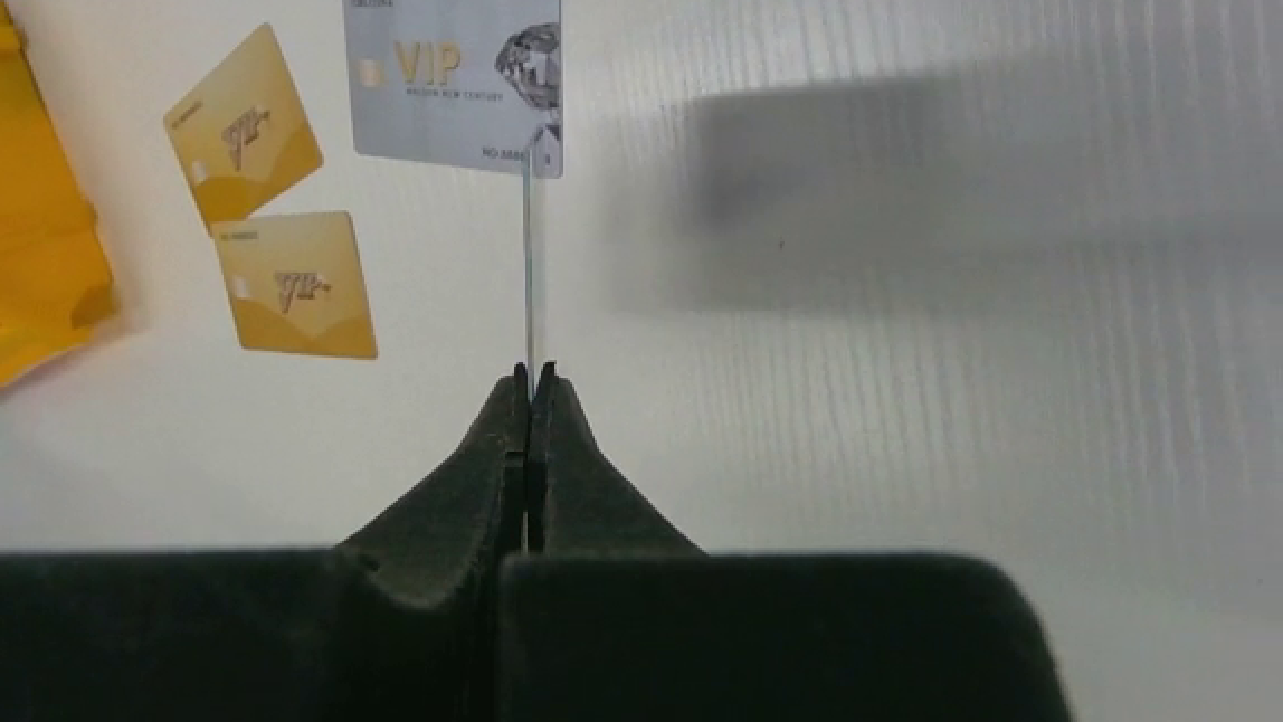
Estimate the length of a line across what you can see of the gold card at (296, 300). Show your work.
Real size ≈ 5.2 cm
Opposite edges: (281, 218), (306, 352)
Size in the image = √((306 - 281)² + (352 - 218)²) = 136 px
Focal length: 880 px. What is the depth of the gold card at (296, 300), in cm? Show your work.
Distance = focal length × real size / size in the image = 880 × 5.2 / 136 = 33.6 cm
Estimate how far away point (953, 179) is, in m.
0.185
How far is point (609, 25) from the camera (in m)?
0.224
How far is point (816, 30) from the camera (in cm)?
19.4
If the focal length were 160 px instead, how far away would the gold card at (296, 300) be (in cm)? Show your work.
Distance = focal length × real size / size in the image = 160 × 5.2 / 136 = 6.1 cm
